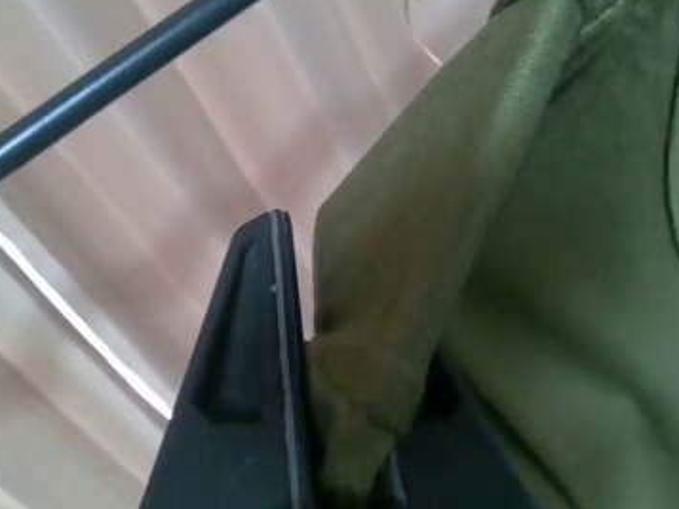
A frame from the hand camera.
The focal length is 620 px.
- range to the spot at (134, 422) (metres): 0.694
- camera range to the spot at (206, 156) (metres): 0.606
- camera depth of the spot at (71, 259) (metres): 0.586
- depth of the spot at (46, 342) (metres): 0.605
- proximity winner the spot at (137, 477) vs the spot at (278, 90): spot at (278, 90)
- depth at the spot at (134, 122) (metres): 0.559
